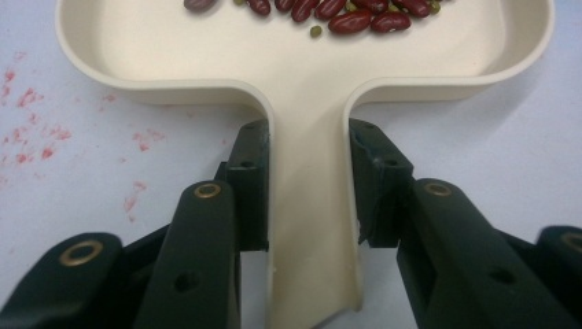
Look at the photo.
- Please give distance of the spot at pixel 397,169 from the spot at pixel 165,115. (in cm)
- distance from the spot at pixel 397,169 to the spot at pixel 165,115 is roughly 9.5 cm
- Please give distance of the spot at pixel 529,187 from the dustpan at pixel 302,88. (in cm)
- distance from the spot at pixel 529,187 to the dustpan at pixel 302,88 is roughly 9.1 cm
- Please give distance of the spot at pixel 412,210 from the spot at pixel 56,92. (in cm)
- distance from the spot at pixel 412,210 to the spot at pixel 56,92 is roughly 14.4 cm
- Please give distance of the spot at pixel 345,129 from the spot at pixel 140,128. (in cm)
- distance from the spot at pixel 345,129 to the spot at pixel 140,128 is roughly 8.3 cm
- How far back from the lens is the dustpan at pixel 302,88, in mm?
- The dustpan at pixel 302,88 is at a depth of 107 mm.
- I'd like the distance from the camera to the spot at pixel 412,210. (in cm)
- The spot at pixel 412,210 lies at roughly 6.2 cm from the camera.
